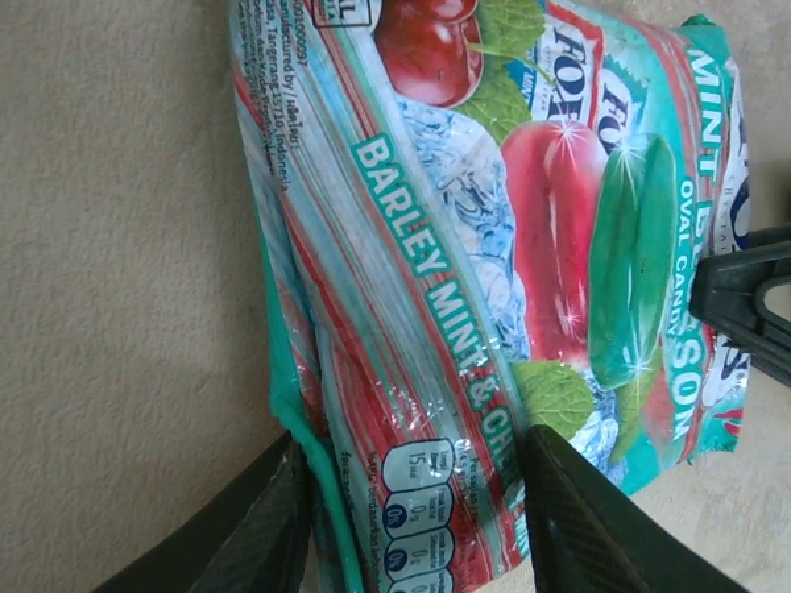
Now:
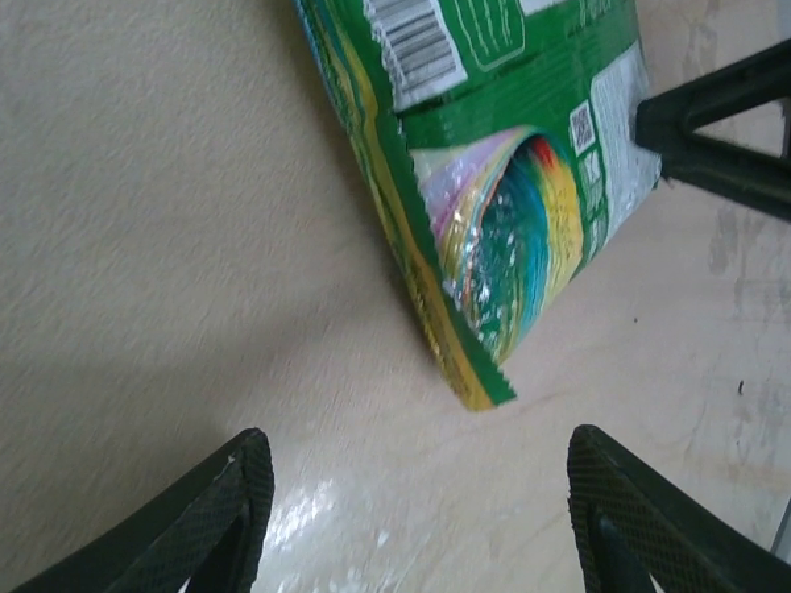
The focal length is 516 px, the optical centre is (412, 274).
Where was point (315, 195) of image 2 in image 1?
[785, 297]
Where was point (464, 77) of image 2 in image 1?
out of view
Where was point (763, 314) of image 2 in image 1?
out of view
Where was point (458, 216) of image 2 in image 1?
out of view
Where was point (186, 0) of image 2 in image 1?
[767, 206]
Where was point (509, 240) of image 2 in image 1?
out of view
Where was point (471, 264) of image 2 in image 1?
out of view
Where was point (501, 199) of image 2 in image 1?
out of view
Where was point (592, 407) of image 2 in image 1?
out of view
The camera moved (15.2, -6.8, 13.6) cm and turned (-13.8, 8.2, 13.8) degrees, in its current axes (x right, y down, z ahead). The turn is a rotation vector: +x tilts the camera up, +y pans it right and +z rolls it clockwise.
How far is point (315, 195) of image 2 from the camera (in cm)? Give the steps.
Same point in image 1: (785, 297)
Lens distortion: small
Corrected for the turn = (785, 297) rotated by (13.8, -8.2, -13.8) degrees = (675, 98)
Parallax in x = 675 − 315 = 360 px
Pixels from centre = 675 − 412 = 263 px
Depth = (focal length × move right − pixels from centre × move ahead) / parallax = (516 × 15.2 − 263 × 13.6) / 360 = (7843.2 − 3576.8) / 360 = 4266.4 / 360 = 11.9 cm
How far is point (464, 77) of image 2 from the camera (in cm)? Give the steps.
Same point in image 1: out of view, so can't triangulate
Estimated depth ≈ 10.7 cm
